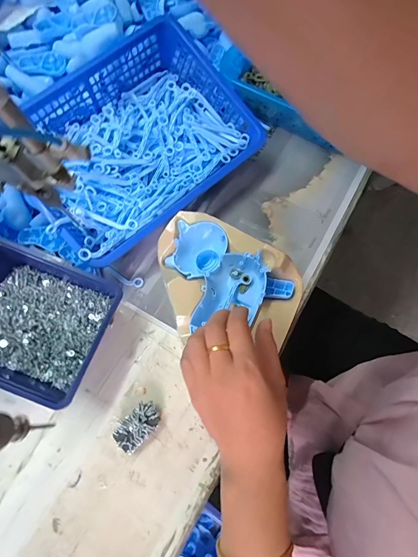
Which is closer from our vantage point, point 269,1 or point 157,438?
point 269,1

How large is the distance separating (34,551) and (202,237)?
380 millimetres

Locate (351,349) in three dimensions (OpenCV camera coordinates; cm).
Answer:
(25.0, 12.4, 51.9)

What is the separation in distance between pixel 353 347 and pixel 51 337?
0.474 meters

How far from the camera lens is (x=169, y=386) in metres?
0.353

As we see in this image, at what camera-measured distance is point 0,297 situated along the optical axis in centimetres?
34.8

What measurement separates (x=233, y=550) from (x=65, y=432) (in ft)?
0.734

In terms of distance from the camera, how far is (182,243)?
0.367 meters

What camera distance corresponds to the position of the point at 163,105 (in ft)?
1.400

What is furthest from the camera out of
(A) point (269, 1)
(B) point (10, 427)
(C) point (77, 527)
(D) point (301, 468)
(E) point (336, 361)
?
(E) point (336, 361)

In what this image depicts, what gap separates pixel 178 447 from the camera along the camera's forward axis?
328 millimetres

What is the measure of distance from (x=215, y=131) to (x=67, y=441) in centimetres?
43.9

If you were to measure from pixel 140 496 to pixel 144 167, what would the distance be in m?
0.404

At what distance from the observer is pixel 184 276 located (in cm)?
34.9

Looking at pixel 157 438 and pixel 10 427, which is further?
pixel 157 438

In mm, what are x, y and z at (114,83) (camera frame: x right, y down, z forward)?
(-132, -270, 419)

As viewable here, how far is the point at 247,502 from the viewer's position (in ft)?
0.752

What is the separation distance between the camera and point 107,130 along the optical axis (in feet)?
1.336

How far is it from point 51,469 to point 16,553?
0.080 metres

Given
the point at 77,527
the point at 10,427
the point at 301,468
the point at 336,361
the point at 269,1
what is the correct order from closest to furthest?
the point at 269,1, the point at 10,427, the point at 77,527, the point at 301,468, the point at 336,361

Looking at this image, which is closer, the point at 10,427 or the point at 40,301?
the point at 10,427

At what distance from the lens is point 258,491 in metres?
0.231

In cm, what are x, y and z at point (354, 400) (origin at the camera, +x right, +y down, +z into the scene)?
(18.4, 15.5, 37.4)
